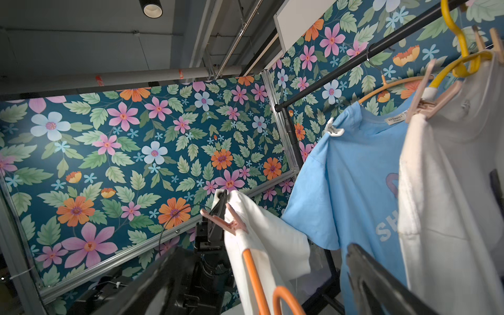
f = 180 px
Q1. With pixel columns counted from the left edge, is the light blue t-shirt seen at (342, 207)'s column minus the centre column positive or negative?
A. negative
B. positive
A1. B

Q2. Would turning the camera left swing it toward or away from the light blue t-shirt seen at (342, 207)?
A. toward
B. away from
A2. B

